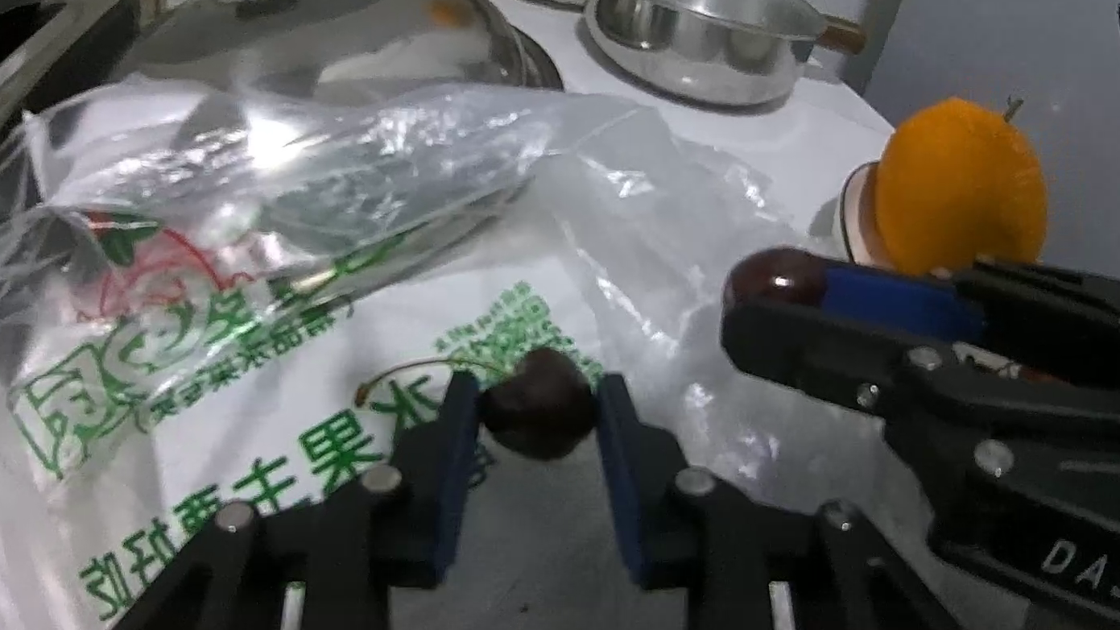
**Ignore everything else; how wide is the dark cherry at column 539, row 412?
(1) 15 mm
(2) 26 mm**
2

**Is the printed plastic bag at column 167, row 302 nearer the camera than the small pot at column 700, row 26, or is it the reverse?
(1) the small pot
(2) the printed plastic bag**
2

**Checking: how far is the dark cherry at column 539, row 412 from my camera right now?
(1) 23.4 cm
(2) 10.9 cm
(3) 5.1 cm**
2

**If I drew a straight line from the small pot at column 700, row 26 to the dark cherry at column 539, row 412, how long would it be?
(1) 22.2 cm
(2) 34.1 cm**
1

